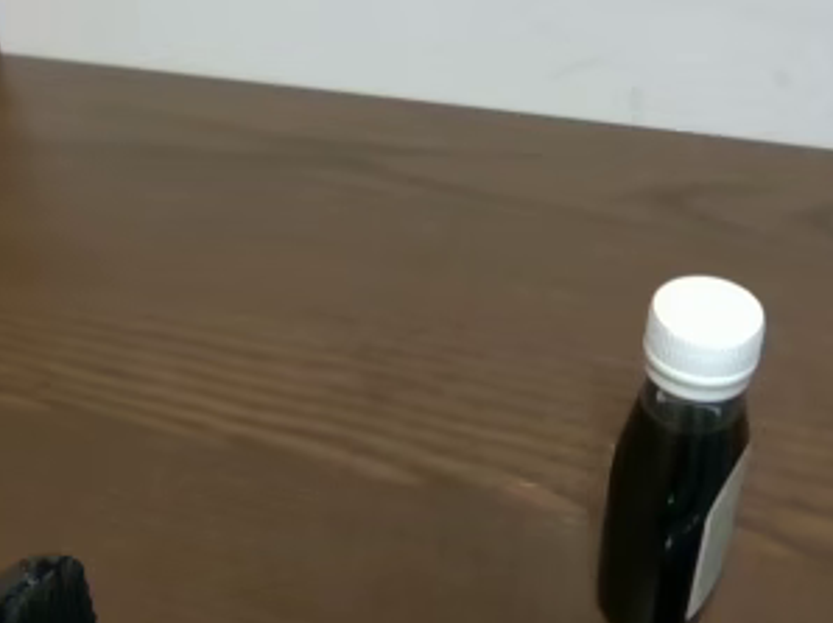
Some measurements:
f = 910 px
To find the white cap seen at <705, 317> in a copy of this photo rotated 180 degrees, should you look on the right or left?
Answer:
Left.
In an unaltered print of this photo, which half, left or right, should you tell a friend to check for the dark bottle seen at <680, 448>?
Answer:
Right.
